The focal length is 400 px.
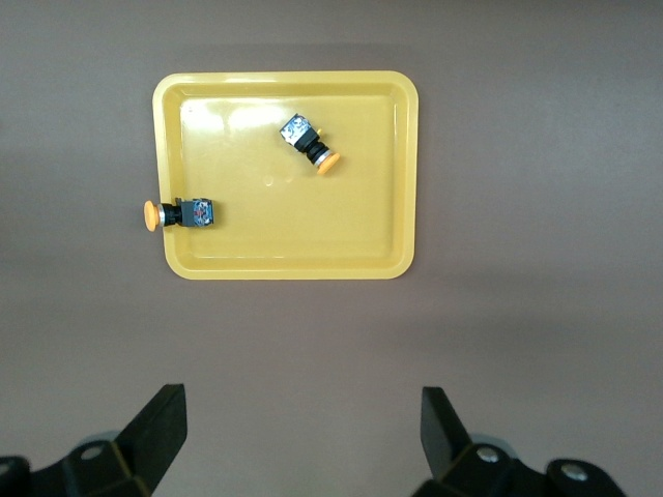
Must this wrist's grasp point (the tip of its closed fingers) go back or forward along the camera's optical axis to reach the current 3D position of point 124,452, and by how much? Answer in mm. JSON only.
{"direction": "back", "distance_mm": 52}

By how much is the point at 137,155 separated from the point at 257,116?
173mm

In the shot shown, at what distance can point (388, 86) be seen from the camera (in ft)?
1.66

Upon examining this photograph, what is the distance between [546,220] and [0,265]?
0.78m

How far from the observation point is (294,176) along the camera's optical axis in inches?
21.49

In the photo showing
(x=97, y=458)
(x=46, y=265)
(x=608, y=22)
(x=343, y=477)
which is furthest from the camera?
(x=343, y=477)

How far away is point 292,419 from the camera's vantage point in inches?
24.06

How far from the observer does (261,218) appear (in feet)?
1.83

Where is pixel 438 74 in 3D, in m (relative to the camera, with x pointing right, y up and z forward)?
(0.136, 0.229, 0.518)

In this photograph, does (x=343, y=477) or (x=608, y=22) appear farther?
(x=343, y=477)

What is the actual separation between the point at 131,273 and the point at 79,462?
0.52 meters

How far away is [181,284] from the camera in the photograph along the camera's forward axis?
1.884ft

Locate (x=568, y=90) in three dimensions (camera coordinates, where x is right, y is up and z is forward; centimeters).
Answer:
(30.6, 20.9, 52.0)

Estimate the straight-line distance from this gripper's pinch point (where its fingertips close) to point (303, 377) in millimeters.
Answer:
455

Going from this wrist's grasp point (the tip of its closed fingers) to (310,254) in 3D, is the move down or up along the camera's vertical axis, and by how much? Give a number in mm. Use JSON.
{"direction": "up", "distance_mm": 54}

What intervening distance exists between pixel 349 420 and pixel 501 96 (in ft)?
1.67

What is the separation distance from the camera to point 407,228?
53.4 centimetres

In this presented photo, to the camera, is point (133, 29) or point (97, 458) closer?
point (97, 458)

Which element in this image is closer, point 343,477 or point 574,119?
point 574,119

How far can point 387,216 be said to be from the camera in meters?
0.56

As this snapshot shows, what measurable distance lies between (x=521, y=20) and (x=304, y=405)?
60.8 cm

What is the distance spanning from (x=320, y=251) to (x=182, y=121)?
10.01 inches

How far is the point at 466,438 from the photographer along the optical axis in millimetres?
117

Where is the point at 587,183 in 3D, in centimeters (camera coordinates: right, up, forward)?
(34.6, 9.0, 54.1)

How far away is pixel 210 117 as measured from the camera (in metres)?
0.53

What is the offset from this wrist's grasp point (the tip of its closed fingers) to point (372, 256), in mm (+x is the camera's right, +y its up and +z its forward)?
(65, 51, 402)

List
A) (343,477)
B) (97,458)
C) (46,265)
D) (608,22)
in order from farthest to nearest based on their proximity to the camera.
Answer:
(343,477) > (46,265) > (608,22) > (97,458)
